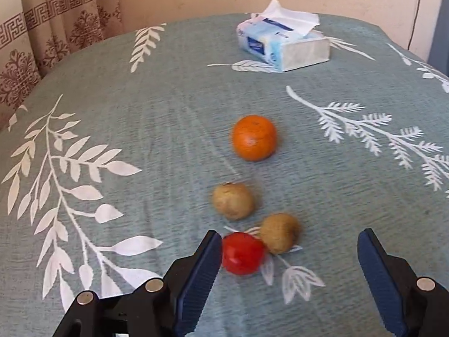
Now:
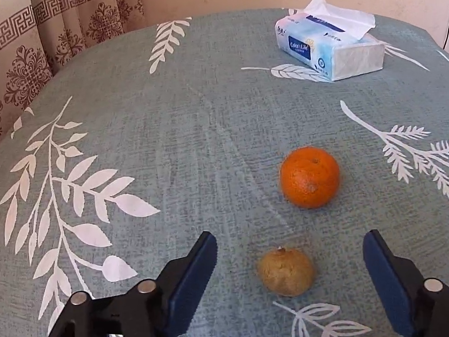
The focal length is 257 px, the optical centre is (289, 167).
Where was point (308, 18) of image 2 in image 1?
[264, 20]
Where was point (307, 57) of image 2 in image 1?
[262, 53]
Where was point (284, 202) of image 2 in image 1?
[236, 158]
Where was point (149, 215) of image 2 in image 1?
[133, 173]
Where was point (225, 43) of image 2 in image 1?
[195, 45]
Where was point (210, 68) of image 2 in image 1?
[182, 65]
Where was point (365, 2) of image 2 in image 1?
[330, 3]
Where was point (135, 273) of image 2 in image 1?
[121, 214]
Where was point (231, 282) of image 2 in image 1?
[193, 213]
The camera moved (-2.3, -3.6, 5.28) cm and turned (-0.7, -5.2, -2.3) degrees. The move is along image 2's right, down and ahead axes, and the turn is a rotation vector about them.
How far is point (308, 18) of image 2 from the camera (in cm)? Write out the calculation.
Match in image 1: (264, 20)
Lens distortion: too large to triangulate
Depth by eye ≈ 30.7 cm
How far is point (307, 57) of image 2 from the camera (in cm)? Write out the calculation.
Match in image 1: (262, 53)
Lens distortion: too large to triangulate
Depth by eye ≈ 29.5 cm
